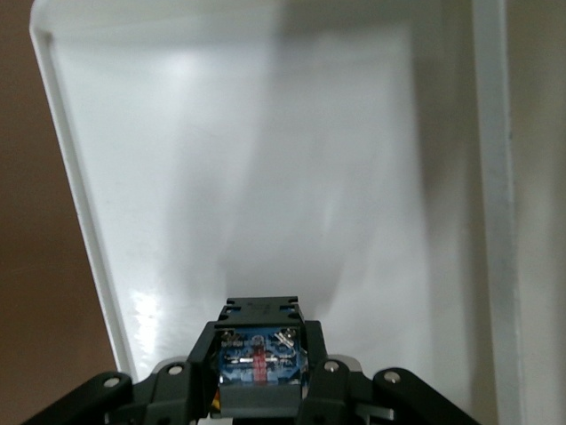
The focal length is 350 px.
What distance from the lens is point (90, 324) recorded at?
9.47 inches

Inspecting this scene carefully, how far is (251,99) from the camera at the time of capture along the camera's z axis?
0.614ft

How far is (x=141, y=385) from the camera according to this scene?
0.116m

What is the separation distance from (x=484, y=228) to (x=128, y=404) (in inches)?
7.61

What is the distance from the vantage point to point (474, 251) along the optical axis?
0.198m

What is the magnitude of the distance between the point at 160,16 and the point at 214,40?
3.0 cm

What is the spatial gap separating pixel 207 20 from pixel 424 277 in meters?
0.187

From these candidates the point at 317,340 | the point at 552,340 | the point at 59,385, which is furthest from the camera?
the point at 59,385

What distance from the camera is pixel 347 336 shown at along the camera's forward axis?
20.9 centimetres

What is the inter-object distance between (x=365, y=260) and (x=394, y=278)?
0.021 meters

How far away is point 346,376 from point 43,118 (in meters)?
0.229

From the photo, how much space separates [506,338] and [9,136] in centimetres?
33.0

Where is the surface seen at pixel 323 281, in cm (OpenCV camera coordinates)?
(2.4, 4.1, 20.5)

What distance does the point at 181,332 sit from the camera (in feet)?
0.701

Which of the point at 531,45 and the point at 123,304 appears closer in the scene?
the point at 531,45

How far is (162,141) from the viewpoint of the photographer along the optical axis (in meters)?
0.193

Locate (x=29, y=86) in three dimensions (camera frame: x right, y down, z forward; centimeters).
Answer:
(-15.7, -7.8, 21.3)

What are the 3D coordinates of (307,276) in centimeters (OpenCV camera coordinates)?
(1.5, 3.8, 20.4)

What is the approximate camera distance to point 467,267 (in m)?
0.200

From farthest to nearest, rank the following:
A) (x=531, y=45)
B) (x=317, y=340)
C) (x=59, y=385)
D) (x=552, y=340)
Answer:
(x=59, y=385), (x=552, y=340), (x=531, y=45), (x=317, y=340)

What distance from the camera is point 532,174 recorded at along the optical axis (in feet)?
0.600

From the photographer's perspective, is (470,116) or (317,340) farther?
(470,116)

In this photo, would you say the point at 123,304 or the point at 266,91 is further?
the point at 123,304
